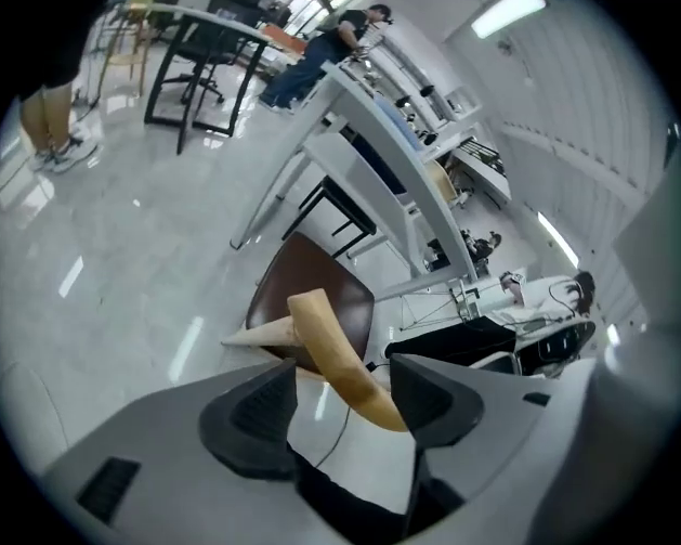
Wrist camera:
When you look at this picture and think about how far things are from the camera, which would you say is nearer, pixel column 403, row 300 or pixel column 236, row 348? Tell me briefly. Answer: Looks like pixel column 236, row 348.
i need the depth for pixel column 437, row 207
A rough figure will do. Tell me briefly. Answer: 37 centimeters.
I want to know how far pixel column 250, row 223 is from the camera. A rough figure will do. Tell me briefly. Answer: Pixel column 250, row 223 sits about 60 centimeters away.
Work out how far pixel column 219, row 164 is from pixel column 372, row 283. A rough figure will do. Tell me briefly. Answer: Roughly 144 centimeters.
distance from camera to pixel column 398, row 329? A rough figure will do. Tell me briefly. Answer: That's 147 centimeters.
